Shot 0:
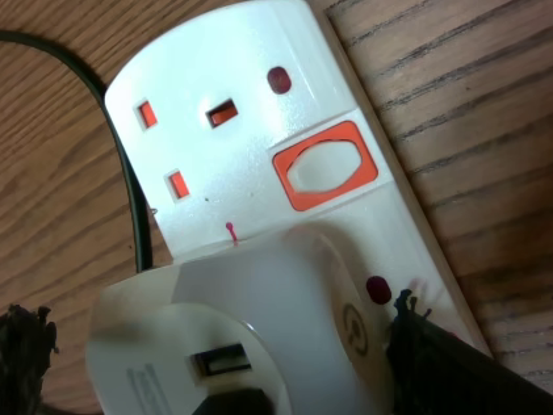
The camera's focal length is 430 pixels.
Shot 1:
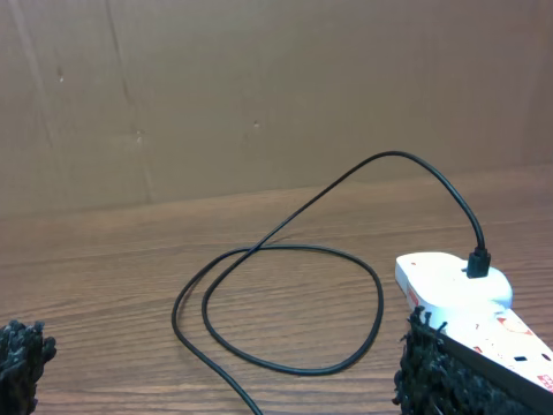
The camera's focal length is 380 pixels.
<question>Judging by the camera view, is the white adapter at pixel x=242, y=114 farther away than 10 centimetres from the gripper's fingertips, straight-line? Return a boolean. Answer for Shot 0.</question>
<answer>False</answer>
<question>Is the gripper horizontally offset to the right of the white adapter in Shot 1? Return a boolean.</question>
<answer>False</answer>
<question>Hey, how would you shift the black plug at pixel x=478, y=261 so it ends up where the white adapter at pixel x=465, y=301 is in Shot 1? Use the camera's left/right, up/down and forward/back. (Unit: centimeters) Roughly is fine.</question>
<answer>left by 1; down by 3; back by 1</answer>
